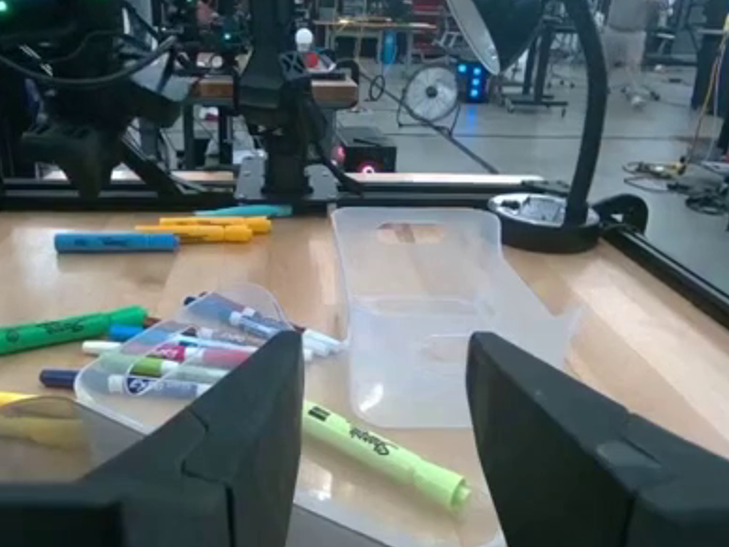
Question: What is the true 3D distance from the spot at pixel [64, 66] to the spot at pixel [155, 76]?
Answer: 7.6 centimetres

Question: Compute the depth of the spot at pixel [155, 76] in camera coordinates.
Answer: 51.6 centimetres

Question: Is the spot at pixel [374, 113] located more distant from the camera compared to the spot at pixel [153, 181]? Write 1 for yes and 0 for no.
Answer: 1

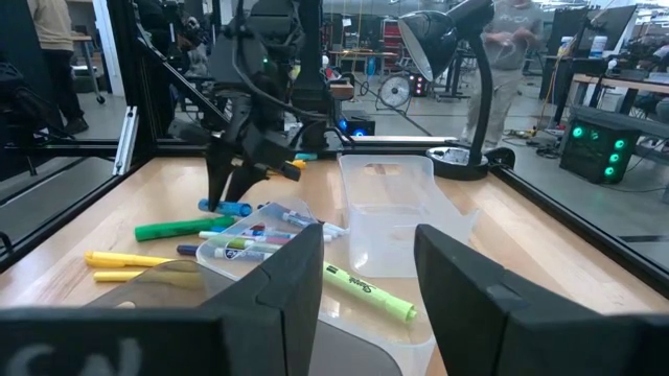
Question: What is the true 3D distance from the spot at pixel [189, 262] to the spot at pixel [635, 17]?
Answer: 456.8 centimetres

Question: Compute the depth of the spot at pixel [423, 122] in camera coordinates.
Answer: 404.9 centimetres

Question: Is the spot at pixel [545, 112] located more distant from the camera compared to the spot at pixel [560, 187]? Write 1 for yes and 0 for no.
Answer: 1

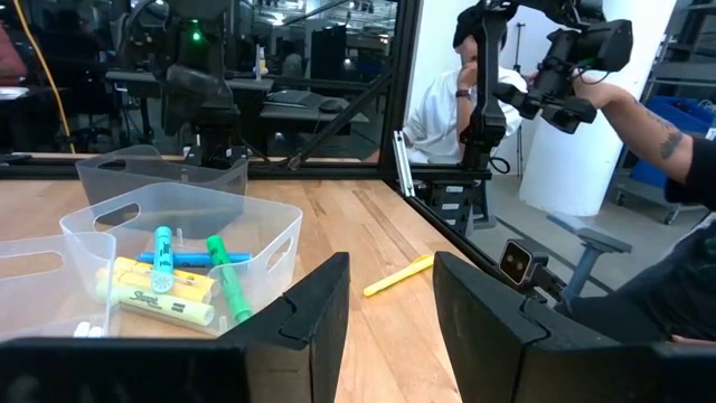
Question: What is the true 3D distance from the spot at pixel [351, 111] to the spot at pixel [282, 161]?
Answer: 18.7 centimetres

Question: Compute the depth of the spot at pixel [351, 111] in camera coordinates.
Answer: 76.8 centimetres

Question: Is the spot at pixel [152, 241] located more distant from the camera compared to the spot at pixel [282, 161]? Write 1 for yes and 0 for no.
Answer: 0

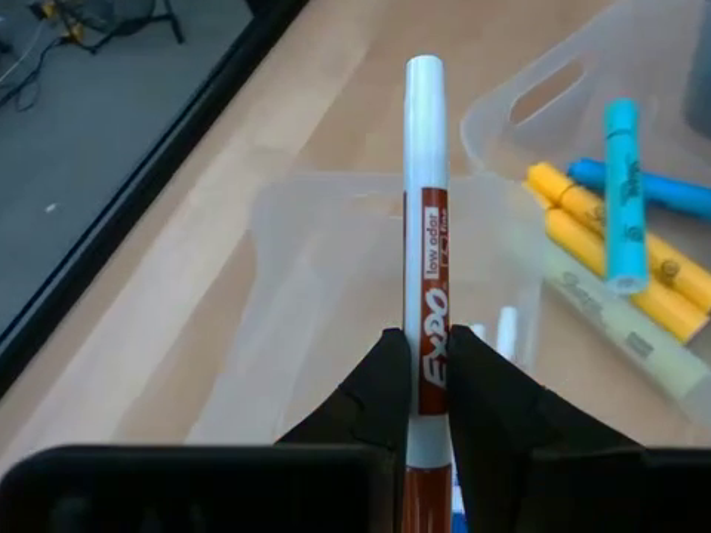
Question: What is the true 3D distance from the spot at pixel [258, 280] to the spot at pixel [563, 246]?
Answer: 19.3 centimetres

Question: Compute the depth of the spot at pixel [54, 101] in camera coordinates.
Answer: 264.0 centimetres

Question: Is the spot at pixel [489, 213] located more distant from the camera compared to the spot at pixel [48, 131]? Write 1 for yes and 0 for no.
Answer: 0

